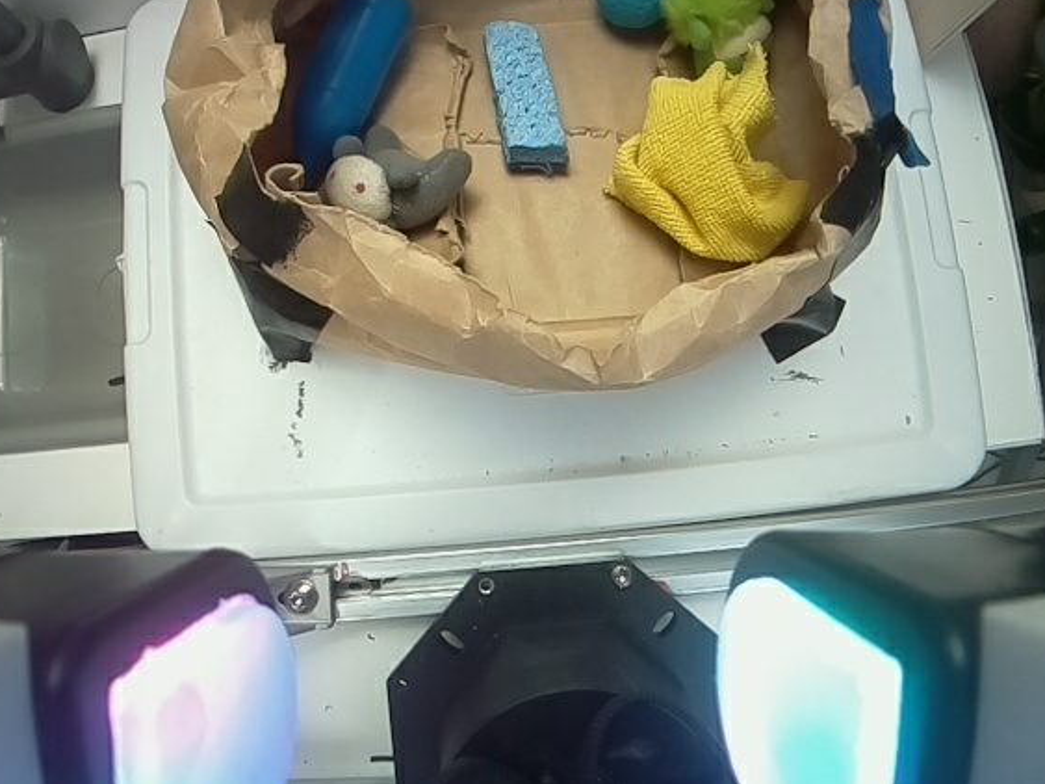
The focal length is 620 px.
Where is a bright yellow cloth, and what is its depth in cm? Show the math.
Position in the image: (687, 173)
Edge pixels: (672, 78), (730, 260)
Size in pixels = sqrt((730 - 672)^2 + (260 - 78)^2) = 191 px
Real size ≈ 8.0 cm
Distance = focal length * real size / size in pixels = 620 * 8.0 / 191 = 26.0 cm
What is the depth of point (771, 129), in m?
0.25
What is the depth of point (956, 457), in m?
0.28
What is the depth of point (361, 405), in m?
0.29
